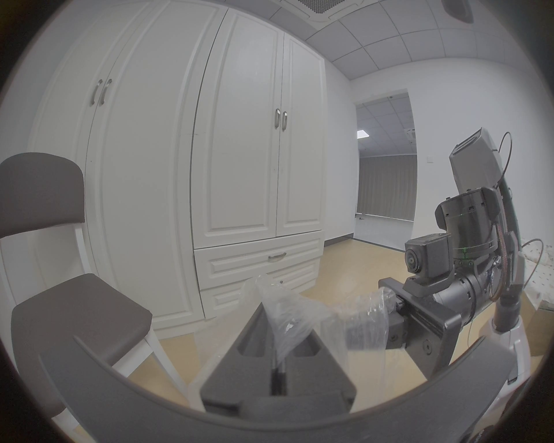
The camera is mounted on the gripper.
the point at (x=159, y=168) z distance from camera - 42 cm
closer to viewer the point at (x=394, y=210) vs the point at (x=182, y=263) - the point at (x=182, y=263)
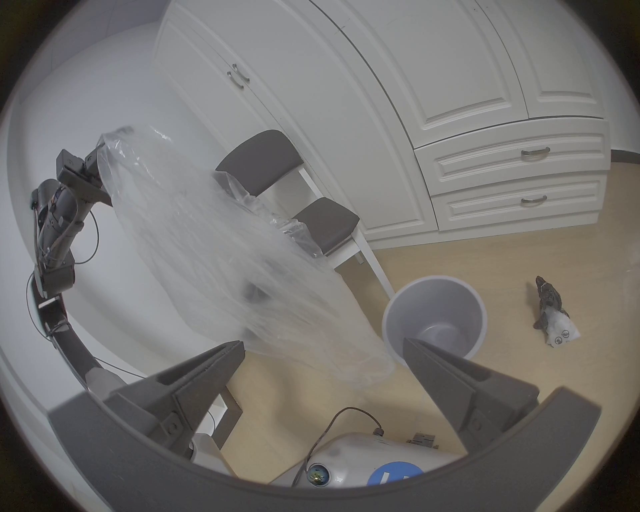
the point at (x=323, y=184) z distance from camera - 75 cm
closer to viewer the point at (x=432, y=133) vs the point at (x=308, y=136) - the point at (x=432, y=133)
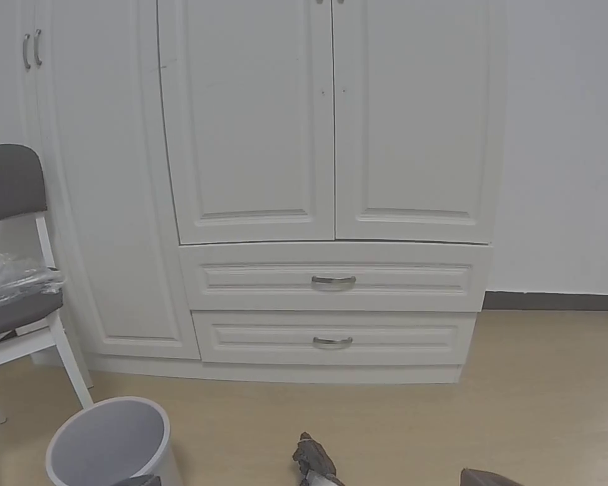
the point at (x=298, y=364) z distance from camera - 90 cm
closer to viewer the point at (x=96, y=233) vs the point at (x=212, y=75) - the point at (x=212, y=75)
